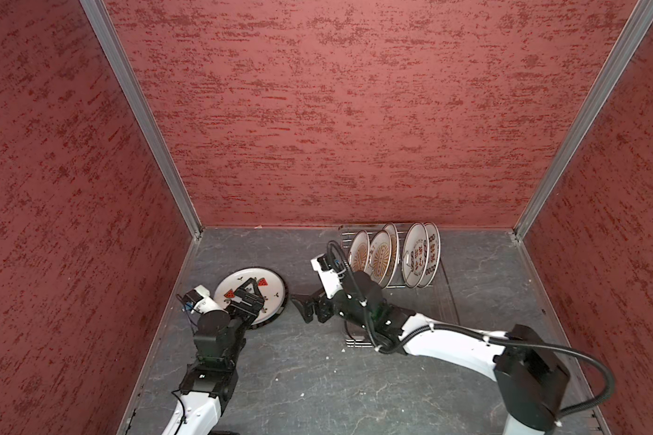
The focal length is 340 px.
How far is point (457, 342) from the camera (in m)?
0.54
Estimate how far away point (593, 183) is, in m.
0.92
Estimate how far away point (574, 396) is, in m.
0.87
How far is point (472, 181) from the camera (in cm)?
112.2
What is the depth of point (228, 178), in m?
1.12
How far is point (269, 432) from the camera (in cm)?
80.6
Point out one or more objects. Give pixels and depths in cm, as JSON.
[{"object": "patterned white plate", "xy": [434, 244], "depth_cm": 101.2}, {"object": "white plate red black characters", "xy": [416, 256], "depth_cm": 105.8}]
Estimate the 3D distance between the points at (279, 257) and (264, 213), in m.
0.19
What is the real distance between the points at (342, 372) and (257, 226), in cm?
65.1
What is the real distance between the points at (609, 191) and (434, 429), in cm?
75.3
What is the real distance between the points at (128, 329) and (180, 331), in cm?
13.3
